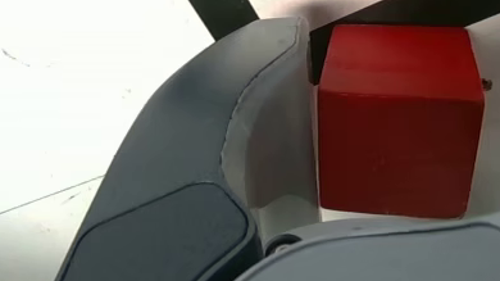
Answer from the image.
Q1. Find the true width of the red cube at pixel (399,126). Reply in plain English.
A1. My estimate is 1.5 in.

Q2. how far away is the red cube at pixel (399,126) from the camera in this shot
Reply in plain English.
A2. 4.7 in, roughly.

